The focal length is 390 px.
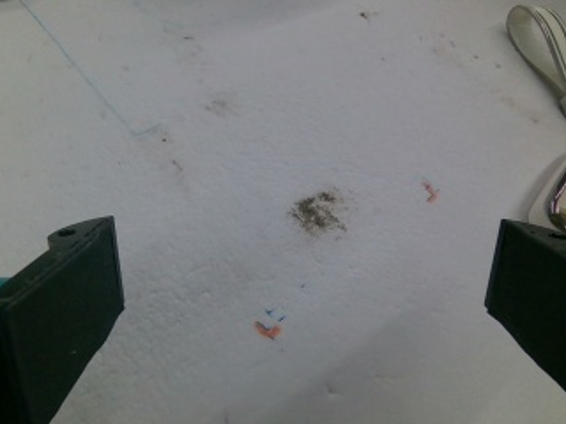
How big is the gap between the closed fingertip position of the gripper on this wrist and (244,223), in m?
0.046

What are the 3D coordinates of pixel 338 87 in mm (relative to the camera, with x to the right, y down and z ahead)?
(30, -67, 207)

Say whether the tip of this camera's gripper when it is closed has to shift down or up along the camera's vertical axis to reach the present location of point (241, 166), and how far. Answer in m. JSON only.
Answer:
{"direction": "up", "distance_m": 0.027}

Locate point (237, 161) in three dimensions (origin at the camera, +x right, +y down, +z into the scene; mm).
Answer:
(-20, -23, 171)

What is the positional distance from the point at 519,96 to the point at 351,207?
0.137 m

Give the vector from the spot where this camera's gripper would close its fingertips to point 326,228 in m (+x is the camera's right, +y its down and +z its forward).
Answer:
(0.013, -0.001, 0.046)

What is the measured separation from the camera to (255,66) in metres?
0.207

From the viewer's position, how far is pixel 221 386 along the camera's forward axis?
0.123 m

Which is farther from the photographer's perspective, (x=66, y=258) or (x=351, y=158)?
(x=351, y=158)

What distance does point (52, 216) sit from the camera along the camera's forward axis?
0.144m

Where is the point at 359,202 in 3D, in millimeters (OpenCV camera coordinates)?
(33, -4, 170)

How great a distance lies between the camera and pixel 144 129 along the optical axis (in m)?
0.173

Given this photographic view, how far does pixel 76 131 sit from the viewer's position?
0.549 ft

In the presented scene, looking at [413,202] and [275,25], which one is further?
[275,25]

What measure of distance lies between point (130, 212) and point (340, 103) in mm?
118

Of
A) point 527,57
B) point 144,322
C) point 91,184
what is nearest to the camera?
point 144,322

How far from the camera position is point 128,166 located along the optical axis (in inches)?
6.35

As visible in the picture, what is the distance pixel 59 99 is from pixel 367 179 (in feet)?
0.487

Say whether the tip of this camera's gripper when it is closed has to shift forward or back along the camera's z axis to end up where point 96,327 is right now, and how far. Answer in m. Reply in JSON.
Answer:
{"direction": "back", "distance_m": 0.035}

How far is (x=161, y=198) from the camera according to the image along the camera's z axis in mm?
156

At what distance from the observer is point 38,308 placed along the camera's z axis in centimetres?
5.9

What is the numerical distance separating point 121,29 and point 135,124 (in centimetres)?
7.2

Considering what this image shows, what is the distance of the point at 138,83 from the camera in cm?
18.8

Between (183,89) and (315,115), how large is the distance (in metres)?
0.068

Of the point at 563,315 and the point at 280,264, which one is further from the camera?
the point at 280,264

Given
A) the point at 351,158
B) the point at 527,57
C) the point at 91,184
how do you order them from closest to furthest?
the point at 91,184, the point at 351,158, the point at 527,57

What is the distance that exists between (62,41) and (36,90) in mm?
38
